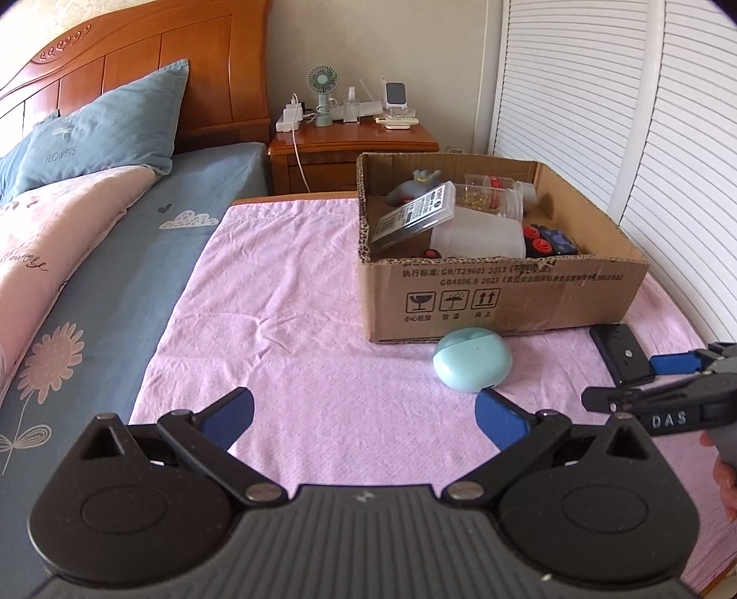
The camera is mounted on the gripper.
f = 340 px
Operator: For my depth test, please say which of the white container near (479, 235) and the mint-green oval case near (473, 358) is the farther object.
Robot: white container
Operator: Along the viewing direction, how far away is the wooden nightstand near (350, 148)? Answer in cm. Roughly is fine. Leave out the unit.
Robot: 86
Operator: If I'm looking through this camera, how far away is the spot at (340, 478)? Answer in cm. Roughly is fine. Leave out the unit.
Robot: 19
Operator: Which is nearer in depth, the pink cloth near (300, 323) or the spot at (80, 282)?
Robot: pink cloth near (300, 323)
Operator: How far does the camera sit from the spot at (607, 480)? Answer in cm. Roughly is fine. Leave out the unit.
Robot: 5
Operator: camera to the spot at (639, 400) distance pls
Answer in cm. Roughly is fine. Leave out the unit.
Robot: 15
Operator: How far away from the viewer does the cardboard box near (507, 295) sit? Answer in cm. Roughly is fine. Leave out the unit.
Robot: 23
Operator: Depth estimate for the spot at (499, 135), please. Answer in cm. Roughly is fine. Leave out the unit.
Robot: 113
